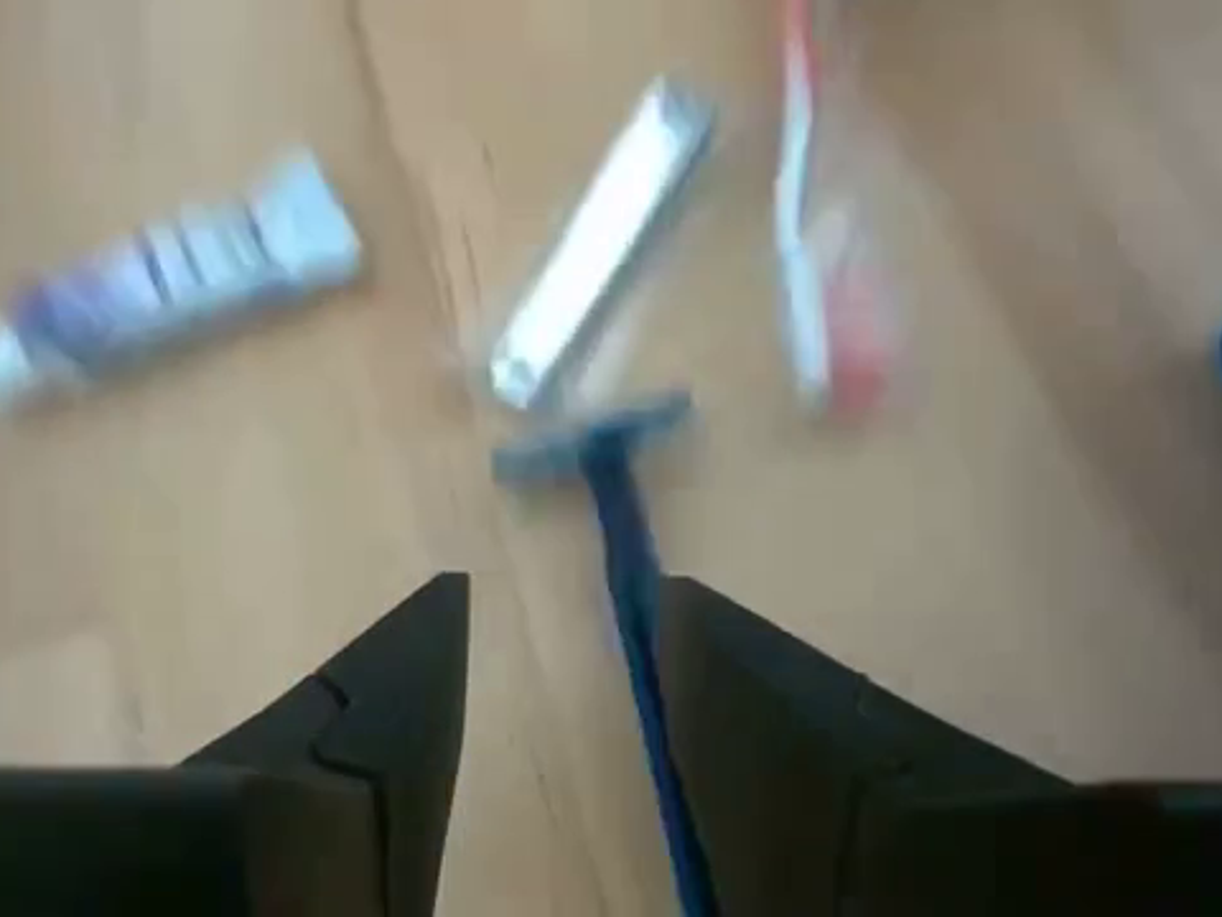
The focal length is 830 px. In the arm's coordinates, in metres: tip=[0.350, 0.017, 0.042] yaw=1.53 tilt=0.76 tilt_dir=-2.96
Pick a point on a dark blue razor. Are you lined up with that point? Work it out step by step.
Dark blue razor: at (622, 569)
Going straight down, the gripper lands at: (610, 661)
Offset right in the picture ≈ 0.003 m
Offset up in the picture ≈ 0.016 m
Picture right, in the arm's axes = (cos(yaw), sin(yaw)) = (cos(1.53), sin(1.53)) = (0.041, 0.999)
Picture up, in the arm's axes = (-sin(yaw), cos(yaw)) = (-0.999, 0.041)
Move = offset right · picture right + offset up · picture up = 0.003 · (0.041, 0.999) + 0.016 · (-0.999, 0.041) = (-0.016, 0.004) m
New position = tip + move = (0.350, 0.017) + (-0.016, 0.004) = (0.334, 0.021) m
Distance to move = √((-0.016)² + 0.004²) = 0.016 m
Lined up (within 0.02 m)? 0.016 < 0.02, so yes
